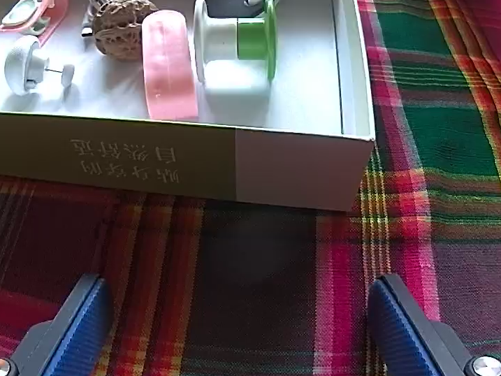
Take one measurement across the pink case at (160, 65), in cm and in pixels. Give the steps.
Physical size ≈ 1.8 cm
Opposite edges: (142, 67), (193, 63)
Size in pixels = √((193 - 142)² + (67 - 63)²) = 51 px
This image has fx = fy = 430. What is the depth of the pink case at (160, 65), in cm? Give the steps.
Distance = focal length · physical size / size in pixels = 430 · 1.8 / 51 = 15.2 cm
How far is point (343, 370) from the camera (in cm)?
10.8
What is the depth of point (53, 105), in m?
0.17
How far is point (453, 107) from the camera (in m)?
0.17
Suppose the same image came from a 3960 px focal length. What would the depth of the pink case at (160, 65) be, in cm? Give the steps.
Distance = focal length · physical size / size in pixels = 3960 · 1.8 / 51 = 139.8 cm
